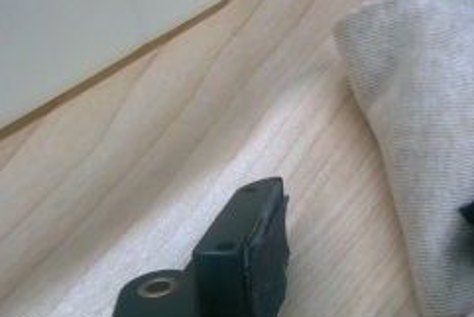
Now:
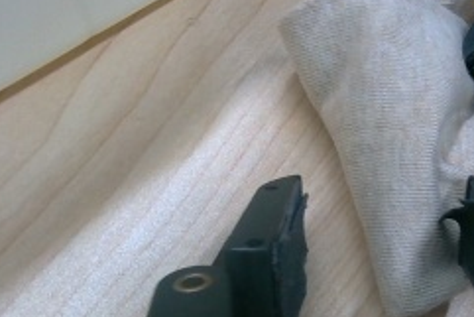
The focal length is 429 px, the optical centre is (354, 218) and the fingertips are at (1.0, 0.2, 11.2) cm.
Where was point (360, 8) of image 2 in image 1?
[415, 14]
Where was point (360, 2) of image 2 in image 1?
[415, 8]
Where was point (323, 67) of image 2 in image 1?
[373, 71]
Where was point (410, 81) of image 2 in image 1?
[458, 89]
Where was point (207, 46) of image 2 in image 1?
[251, 53]
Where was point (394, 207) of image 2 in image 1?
[434, 213]
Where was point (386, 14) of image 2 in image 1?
[439, 21]
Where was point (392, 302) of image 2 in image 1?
[427, 304]
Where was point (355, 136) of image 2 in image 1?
[400, 141]
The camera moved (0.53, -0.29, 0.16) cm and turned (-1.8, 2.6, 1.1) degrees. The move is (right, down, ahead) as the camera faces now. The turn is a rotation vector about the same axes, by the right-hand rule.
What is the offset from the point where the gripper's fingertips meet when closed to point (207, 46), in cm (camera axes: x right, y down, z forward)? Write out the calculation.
Same point in image 1: (251, 53)
Lens distortion: small
Without the rotation = (251, 53) rotated by (1.8, -2.6, -1.1) degrees = (225, 37)
Shift in x = 225 - 207 = 18 px
Pixels from centre = 225 - 354 = -129 px
Depth = (focal length * move right - pixels from centre * move ahead) / shift = (429 * 0.53 - (-129) * 0.16) / 18 = (227.37 - (-20.64)) / 18 = 248.01 / 18 = 13.8 cm
Right of the camera = (x - centre x) * depth / focal length = (207 - 354) * 13.8 / 429 = -4.7 cm
Down from the camera = (y - centre y) * depth / focal length = (46 - 218) * 13.8 / 429 = -5.5 cm
Offset = (right, down, depth) - fingertips = (-4.7, -5.5, 13.8) - (1.0, 0.2, 11.2) = (-5.7, -5.7, 2.6) cm
Would the fingertips close on that exact spot? no
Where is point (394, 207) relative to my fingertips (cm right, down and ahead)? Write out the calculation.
Same point in image 1: (434, 213)
Lens distortion: small
Without the rotation = (434, 213) rotated by (1.8, -2.6, -1.1) degrees = (414, 198)
Shift in x = 414 - 394 = 20 px
Pixels from centre = 414 - 354 = 60 px
Depth = (focal length * move right - pixels from centre * move ahead) / shift = (429 * 0.53 - 60 * 0.16) / 20 = (227.37 - 9.6) / 20 = 217.77 / 20 = 10.9 cm
Right of the camera = (x - centre x) * depth / focal length = (394 - 354) * 10.9 / 429 = 1.0 cm
Down from the camera = (y - centre y) * depth / focal length = (207 - 218) * 10.9 / 429 = -0.3 cm
Offset = (right, down, depth) - fingertips = (1.0, -0.3, 10.9) - (1.0, 0.2, 11.2) = (0.0, -0.5, -0.3) cm
Would the fingertips close on that exact spot? yes
